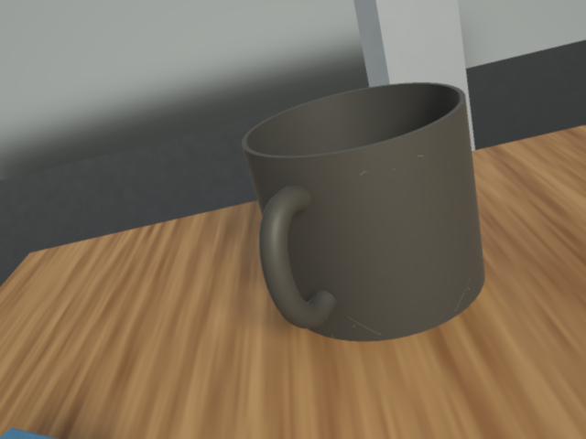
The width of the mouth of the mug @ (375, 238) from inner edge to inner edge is 90 millimeters.
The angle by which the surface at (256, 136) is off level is 90°.
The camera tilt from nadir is 67°.
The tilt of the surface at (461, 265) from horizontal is 89°.
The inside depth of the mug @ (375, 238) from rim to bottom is 77 millimeters.
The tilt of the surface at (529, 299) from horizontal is 0°.
